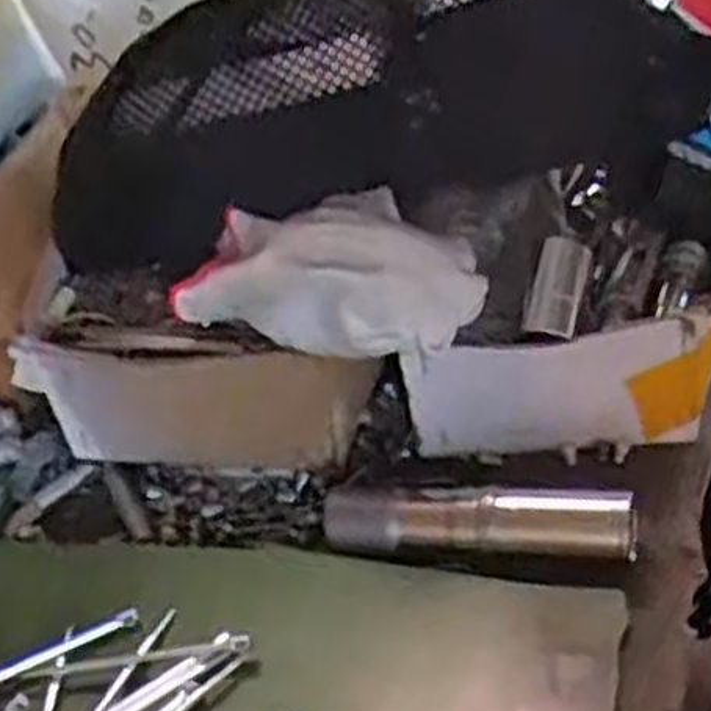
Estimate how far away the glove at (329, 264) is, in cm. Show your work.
Endpoints: (169, 298), (477, 262)
True size ≈ 12.3 cm
Size in the image = √((477 - 169)² + (298 - 262)²) = 310 px
Focal length ≈ 1140 px
Distance = focal length · true size / size in the image = 1140 · 12.3 / 310 = 45.2 cm
